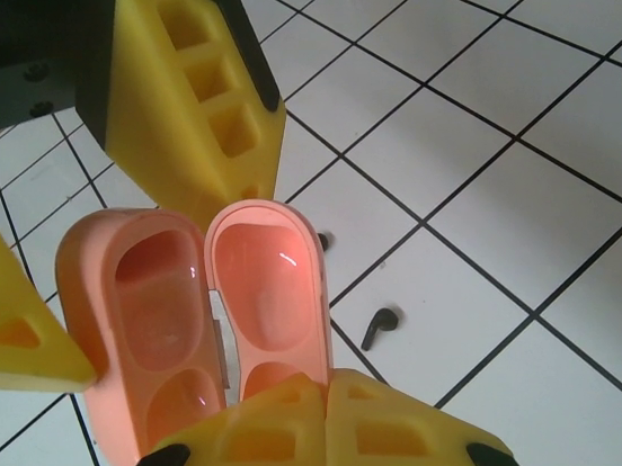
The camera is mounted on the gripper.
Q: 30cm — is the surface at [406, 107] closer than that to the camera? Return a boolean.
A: false
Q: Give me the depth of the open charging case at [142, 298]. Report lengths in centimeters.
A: approx. 8.0cm
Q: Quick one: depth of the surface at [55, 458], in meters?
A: approx. 0.342m
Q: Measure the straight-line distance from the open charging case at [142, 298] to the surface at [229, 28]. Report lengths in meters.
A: approx. 0.060m
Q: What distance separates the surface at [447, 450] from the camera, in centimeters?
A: approx. 6.1cm
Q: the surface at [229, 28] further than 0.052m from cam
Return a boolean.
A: true
